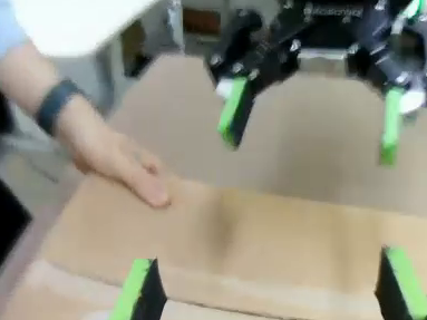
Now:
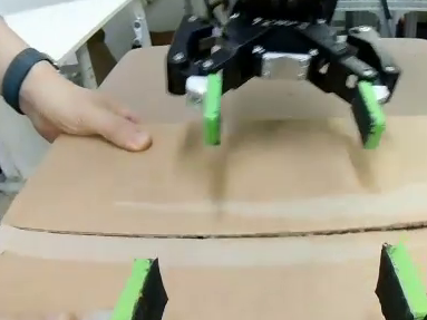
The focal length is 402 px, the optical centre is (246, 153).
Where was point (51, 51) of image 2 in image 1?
[86, 39]
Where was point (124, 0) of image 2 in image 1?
out of view
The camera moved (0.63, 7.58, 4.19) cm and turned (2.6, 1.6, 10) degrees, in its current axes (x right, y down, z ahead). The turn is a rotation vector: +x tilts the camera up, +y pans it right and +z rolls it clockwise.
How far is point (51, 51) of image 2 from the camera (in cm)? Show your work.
Same point in image 1: (86, 39)
Lens distortion: too large to triangulate
Estimated depth: about 84.6 cm
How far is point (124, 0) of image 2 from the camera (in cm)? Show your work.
Same point in image 1: out of view, so can't triangulate
Estimated depth: about 117.7 cm
